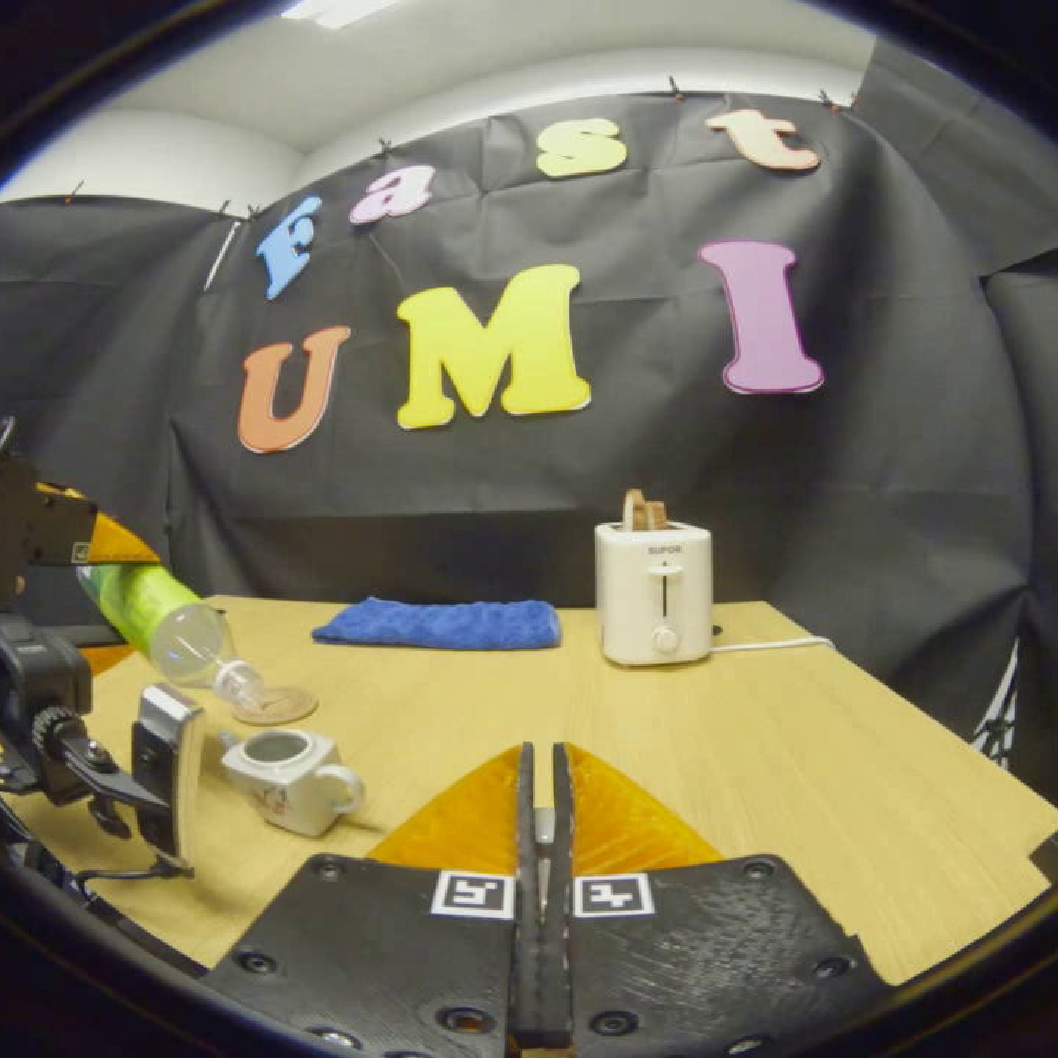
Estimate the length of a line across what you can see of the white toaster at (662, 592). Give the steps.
Actual span ≈ 13.0 cm
Edges: (595, 594), (711, 592)
Span in the image = √((711 - 595)² + (594 - 592)²) = 116 px
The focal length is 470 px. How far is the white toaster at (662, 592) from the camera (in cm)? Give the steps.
Depth = focal length × actual span / span in the image = 470 × 13.0 / 116 = 52.7 cm
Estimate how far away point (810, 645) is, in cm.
50.5
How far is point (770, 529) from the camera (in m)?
0.673
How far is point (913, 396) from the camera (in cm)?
53.1
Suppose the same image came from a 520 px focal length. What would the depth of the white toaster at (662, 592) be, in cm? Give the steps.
Depth = focal length × actual span / span in the image = 520 × 13.0 / 116 = 58.3 cm
